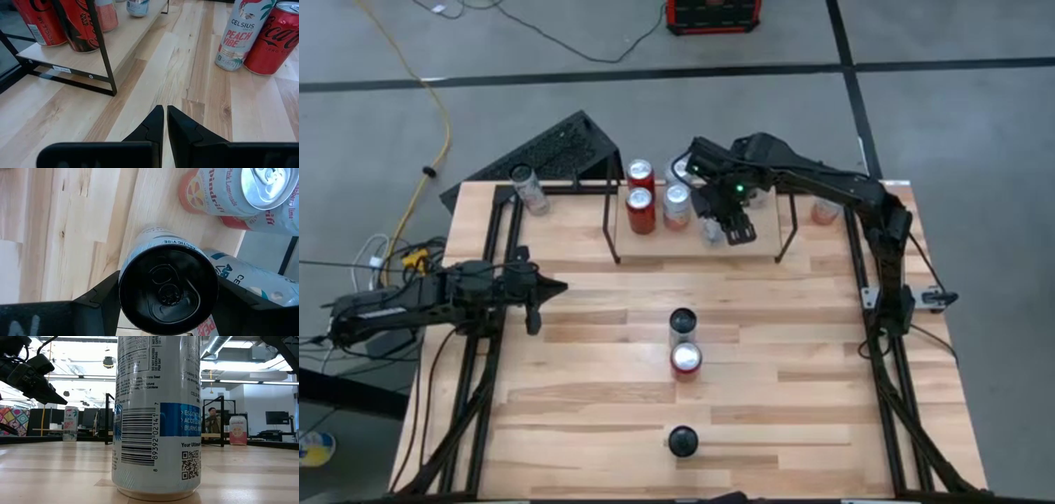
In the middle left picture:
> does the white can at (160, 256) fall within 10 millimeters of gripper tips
No.
